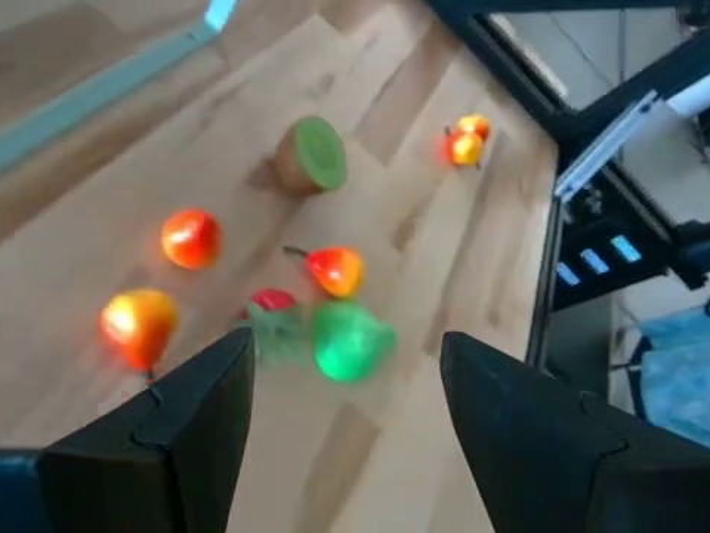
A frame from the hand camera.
### how far is the small round orange toy fruit @ column 191, row 236 in front of gripper along the direction its pointing
Reply in plain English.
Along the tool axis, the small round orange toy fruit @ column 191, row 236 sits beyond the tool tip by 0.129 m.

### Relative to the hand, does the small round orange toy fruit @ column 191, row 236 fall on the left or right? Reply in plain English.
To reach the small round orange toy fruit @ column 191, row 236, the hand has to go left.

